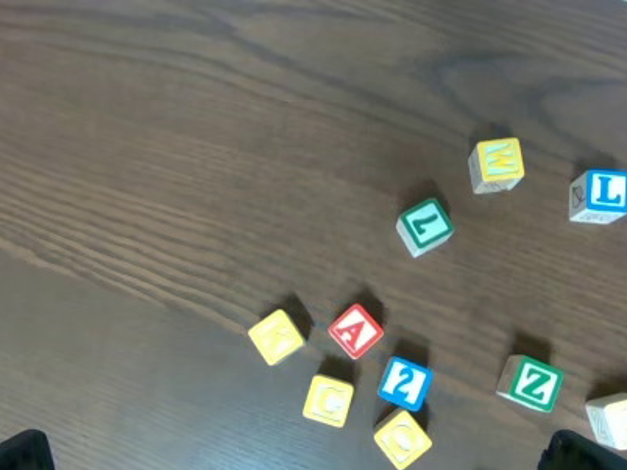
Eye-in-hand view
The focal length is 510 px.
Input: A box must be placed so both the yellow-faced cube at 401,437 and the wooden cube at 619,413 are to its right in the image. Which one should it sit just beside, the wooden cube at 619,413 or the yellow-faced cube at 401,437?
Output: The yellow-faced cube.
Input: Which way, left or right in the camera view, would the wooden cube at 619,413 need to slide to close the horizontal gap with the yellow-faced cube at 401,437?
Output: Left.
